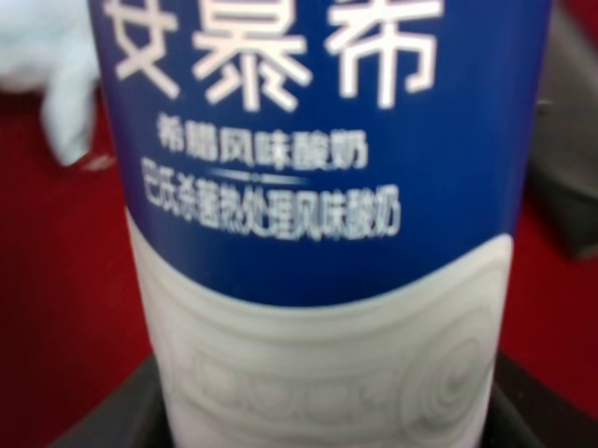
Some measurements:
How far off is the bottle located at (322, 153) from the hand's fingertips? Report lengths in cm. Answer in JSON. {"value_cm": 7.4}
